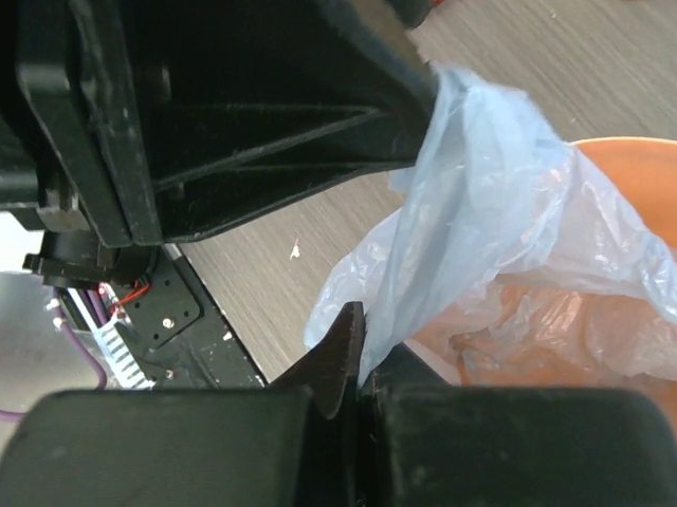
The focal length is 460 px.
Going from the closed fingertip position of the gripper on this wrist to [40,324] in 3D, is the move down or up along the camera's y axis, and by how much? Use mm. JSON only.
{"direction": "down", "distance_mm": 59}

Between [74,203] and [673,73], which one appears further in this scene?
[673,73]

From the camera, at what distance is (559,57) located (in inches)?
18.44

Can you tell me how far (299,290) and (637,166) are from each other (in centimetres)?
33.2

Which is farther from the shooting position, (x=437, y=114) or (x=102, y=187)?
(x=437, y=114)

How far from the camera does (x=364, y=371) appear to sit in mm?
90

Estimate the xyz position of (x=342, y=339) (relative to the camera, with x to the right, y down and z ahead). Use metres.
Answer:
(0.001, 0.020, 0.109)

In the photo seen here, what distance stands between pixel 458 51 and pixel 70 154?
0.50 metres

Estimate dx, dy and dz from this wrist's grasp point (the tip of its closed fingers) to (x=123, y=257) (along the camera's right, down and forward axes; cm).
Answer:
(-21.9, -1.6, 31.7)

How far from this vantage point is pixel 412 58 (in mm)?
89

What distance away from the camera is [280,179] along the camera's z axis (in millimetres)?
108

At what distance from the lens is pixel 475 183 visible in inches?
3.81

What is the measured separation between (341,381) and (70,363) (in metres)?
0.53

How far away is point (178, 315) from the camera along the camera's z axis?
491mm

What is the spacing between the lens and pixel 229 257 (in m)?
0.50

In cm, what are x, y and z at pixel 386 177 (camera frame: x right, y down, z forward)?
(5.2, -8.0, 48.2)

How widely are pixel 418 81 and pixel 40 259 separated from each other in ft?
1.22

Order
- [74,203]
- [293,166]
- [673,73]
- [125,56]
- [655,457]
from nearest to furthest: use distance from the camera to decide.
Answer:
[655,457] → [125,56] → [74,203] → [293,166] → [673,73]

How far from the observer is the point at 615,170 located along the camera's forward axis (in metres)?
0.23

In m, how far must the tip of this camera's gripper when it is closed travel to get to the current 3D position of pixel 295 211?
0.35

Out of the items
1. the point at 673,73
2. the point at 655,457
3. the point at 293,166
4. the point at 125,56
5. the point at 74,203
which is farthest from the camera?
the point at 673,73

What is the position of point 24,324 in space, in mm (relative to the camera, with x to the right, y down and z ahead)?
(-346, 79, 527)

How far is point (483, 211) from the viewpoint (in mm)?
96

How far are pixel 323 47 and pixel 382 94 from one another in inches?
0.72

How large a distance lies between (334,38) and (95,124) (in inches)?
1.57

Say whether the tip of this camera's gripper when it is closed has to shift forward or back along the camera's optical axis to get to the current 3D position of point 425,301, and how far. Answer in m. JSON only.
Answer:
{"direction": "back", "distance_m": 0.052}

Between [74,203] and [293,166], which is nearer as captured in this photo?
[74,203]
